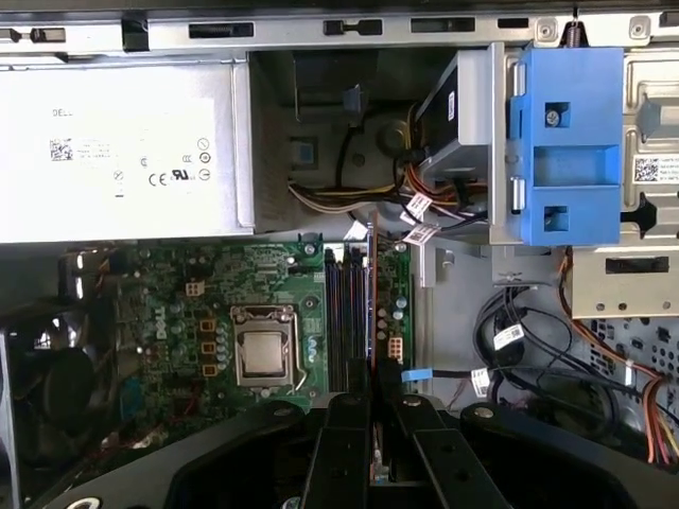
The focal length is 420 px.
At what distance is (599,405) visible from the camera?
33.8cm

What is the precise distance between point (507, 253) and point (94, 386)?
11.33 inches

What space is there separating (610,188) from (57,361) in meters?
0.293

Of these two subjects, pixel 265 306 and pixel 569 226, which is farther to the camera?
pixel 265 306

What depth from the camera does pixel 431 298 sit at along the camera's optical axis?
0.354m

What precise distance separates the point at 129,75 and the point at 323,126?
0.173 m

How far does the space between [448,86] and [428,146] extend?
6.0 cm

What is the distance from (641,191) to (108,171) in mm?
239

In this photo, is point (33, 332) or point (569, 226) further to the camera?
point (33, 332)

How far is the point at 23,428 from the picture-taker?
205mm

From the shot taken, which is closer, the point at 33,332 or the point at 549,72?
the point at 549,72

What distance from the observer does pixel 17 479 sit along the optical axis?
0.200 metres

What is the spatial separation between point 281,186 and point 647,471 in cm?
24.3

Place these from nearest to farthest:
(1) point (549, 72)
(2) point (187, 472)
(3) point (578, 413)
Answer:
(2) point (187, 472), (1) point (549, 72), (3) point (578, 413)

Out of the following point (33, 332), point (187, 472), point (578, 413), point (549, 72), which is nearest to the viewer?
point (187, 472)

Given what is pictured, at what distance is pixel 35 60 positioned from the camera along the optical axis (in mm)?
179

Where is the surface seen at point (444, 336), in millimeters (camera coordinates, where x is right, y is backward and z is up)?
(88, -357, -66)

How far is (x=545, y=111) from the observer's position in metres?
0.180

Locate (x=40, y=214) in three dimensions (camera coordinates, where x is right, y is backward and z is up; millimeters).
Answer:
(-137, -190, 20)

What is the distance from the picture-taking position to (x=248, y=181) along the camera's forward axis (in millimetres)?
188

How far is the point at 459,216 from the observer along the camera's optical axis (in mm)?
328

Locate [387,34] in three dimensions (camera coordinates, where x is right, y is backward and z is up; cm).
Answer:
(2.0, -17.4, 9.4)

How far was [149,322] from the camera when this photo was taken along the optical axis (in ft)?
1.116
